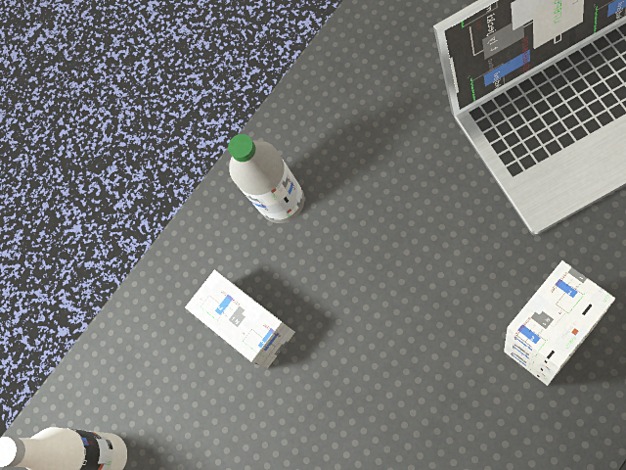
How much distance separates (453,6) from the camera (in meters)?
1.094

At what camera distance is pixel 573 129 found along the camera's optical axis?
0.988 m

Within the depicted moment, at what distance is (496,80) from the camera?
39.54 inches

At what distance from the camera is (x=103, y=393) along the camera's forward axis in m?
1.035

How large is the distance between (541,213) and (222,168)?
1.471 feet

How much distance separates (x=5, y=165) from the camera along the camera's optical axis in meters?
1.950

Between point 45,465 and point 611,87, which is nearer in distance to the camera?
point 45,465

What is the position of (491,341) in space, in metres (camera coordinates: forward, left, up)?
(0.944, -0.223, -0.132)

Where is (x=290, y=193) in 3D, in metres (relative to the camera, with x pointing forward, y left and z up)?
(0.992, 0.029, 0.055)

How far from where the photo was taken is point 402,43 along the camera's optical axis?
3.591 feet

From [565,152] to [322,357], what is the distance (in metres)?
0.414

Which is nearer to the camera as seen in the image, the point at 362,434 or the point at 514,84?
the point at 362,434

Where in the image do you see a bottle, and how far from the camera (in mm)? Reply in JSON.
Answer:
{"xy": [265, 178], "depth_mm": 920}

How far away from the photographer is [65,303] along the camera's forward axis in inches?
70.71

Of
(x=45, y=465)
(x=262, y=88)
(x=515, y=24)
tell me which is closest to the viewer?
(x=45, y=465)

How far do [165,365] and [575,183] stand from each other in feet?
1.941

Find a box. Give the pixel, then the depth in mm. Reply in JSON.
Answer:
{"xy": [556, 322], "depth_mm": 772}

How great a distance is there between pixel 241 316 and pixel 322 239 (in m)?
0.164

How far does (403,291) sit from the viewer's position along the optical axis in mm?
987

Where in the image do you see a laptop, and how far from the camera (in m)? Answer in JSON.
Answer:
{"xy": [541, 99], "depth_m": 1.011}
